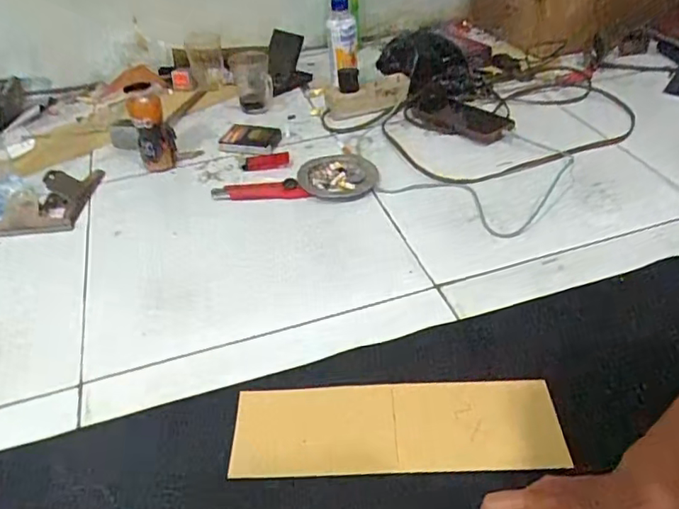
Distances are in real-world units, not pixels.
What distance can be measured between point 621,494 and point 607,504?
0.041 feet

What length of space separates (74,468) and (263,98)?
682mm

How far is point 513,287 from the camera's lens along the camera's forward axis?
635mm

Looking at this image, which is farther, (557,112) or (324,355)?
(557,112)

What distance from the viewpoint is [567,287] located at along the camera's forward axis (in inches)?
24.87

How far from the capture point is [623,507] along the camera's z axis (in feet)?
1.247

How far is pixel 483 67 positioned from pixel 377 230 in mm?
481

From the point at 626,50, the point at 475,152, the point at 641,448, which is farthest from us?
the point at 626,50

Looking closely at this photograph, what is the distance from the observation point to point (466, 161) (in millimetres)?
812

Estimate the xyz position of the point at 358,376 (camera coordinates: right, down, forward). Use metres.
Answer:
(0.020, 0.128, 0.582)

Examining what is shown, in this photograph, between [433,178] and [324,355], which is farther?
[433,178]

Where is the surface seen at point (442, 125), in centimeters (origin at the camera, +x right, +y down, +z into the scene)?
(17.2, -21.5, 92.6)

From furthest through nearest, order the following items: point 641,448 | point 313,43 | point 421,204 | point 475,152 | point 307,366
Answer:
1. point 313,43
2. point 475,152
3. point 421,204
4. point 307,366
5. point 641,448

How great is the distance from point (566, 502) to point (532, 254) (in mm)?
337

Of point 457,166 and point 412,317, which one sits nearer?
point 412,317

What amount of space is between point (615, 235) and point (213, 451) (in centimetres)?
53.6

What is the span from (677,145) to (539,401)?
0.786 meters

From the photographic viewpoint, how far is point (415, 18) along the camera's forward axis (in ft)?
4.239

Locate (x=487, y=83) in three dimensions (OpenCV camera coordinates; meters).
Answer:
(0.264, -0.306, 0.990)

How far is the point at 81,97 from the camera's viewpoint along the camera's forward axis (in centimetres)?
113.0

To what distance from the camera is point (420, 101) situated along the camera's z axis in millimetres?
952

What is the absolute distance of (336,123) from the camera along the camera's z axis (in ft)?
3.067

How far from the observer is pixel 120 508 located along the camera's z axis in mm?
470
